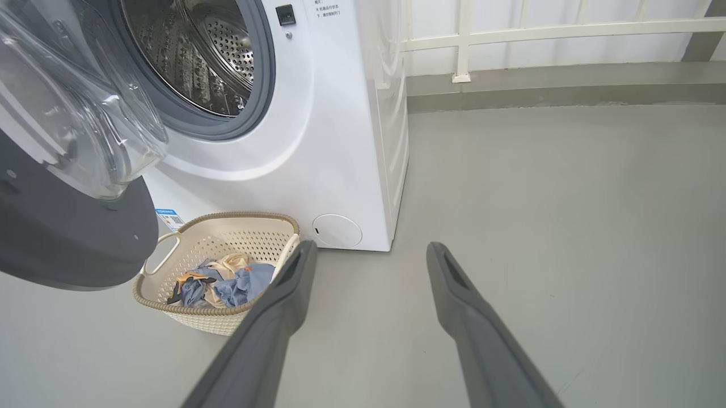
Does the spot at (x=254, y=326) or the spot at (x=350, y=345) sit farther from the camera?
spot at (x=350, y=345)
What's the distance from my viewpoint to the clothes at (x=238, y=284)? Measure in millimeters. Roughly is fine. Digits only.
519
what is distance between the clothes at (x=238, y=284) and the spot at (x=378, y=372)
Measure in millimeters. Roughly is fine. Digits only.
288
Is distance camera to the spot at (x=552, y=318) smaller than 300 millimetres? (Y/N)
N
